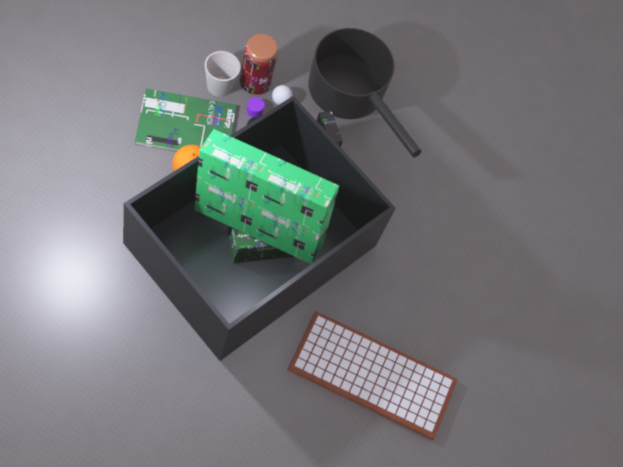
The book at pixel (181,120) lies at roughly 2.1m from the camera.
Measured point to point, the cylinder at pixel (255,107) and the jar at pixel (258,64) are 0.1m apart.
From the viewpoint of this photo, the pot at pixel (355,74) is 2.3m away.
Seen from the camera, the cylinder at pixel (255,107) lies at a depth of 2.2m.
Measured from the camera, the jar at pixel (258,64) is 2.1m away.
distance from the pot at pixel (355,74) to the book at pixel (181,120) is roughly 0.4m
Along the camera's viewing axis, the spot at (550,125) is 2.3m out.
